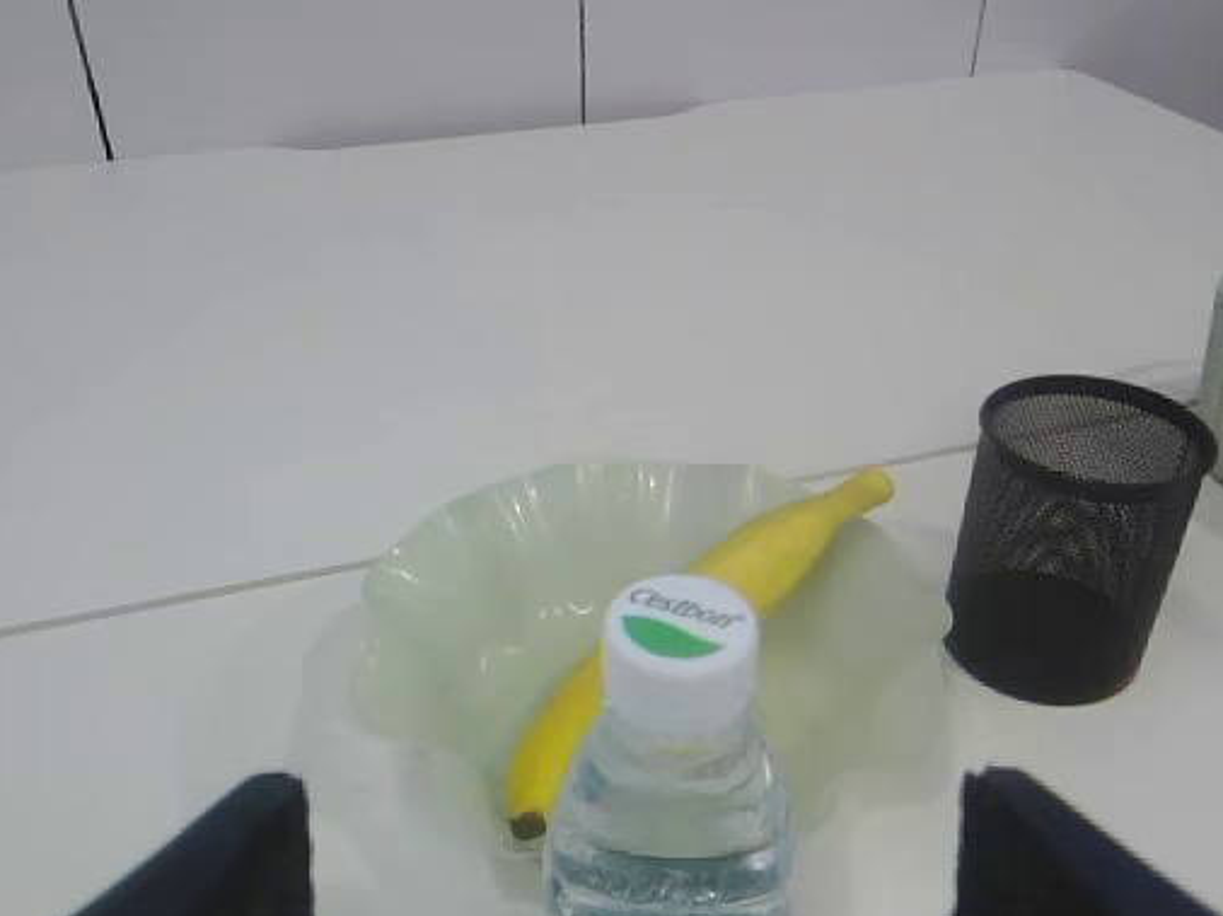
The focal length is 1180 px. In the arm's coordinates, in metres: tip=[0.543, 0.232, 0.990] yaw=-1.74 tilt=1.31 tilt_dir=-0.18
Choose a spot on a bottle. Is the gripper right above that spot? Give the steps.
Bottle: pixel (668, 839)
Spot straight below the gripper: below the image
Gap right in the image ≈ 0.012 m
Gap up in the image ≈ 0.088 m
Image right, in the arm's axes = (cos(yaw), sin(yaw)) = (cos(-1.74), sin(-1.74)) = (-0.168, -0.986)
Image up, in the arm's axes = (-sin(yaw), cos(yaw)) = (0.986, -0.168)
Move = gap right · image right + gap up · image up = 0.012 · (-0.168, -0.986) + 0.088 · (0.986, -0.168) = (0.085, -0.027) m
Target = tip + move = (0.543, 0.232) + (0.085, -0.027) = (0.628, 0.205) m
Distance to move = √(0.085² + (-0.027)²) = 0.089 m
Lined up (within 0.02 m)? 0.089 ≥ 0.02, so no
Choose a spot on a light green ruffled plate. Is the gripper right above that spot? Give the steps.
Light green ruffled plate: pixel (491, 593)
Spot straight below the gripper: below the image
Gap right in the image ≈ -0.047 m
Gap up in the image ≈ 0.296 m
Image right, in the arm's axes = (cos(yaw), sin(yaw)) = (cos(-1.74), sin(-1.74)) = (-0.168, -0.986)
Image up, in the arm's axes = (-sin(yaw), cos(yaw)) = (0.986, -0.168)
Move = gap right · image right + gap up · image up = -0.047 · (-0.168, -0.986) + 0.296 · (0.986, -0.168) = (0.300, -0.003) m
Target = tip + move = (0.543, 0.232) + (0.300, -0.003) = (0.843, 0.229) m
Distance to move = √(0.300² + (-0.003)²) = 0.300 m
Lined up (within 0.02 m)? 0.300 ≥ 0.02, so no
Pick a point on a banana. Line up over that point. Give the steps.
Banana: pixel (769, 554)
Spot straight below the gripper: below the image
Gap right in the image ≈ 0.062 m
Gap up in the image ≈ 0.290 m
Image right, in the arm's axes = (cos(yaw), sin(yaw)) = (cos(-1.74), sin(-1.74)) = (-0.168, -0.986)
Image up, in the arm's axes = (-sin(yaw), cos(yaw)) = (0.986, -0.168)
Move = gap right · image right + gap up · image up = 0.062 · (-0.168, -0.986) + 0.290 · (0.986, -0.168) = (0.276, -0.110) m
Target = tip + move = (0.543, 0.232) + (0.276, -0.110) = (0.819, 0.122) m
Distance to move = √(0.276² + (-0.110)²) = 0.297 m
Already lined up (within 0.02 m)? 0.297 ≥ 0.02, so no
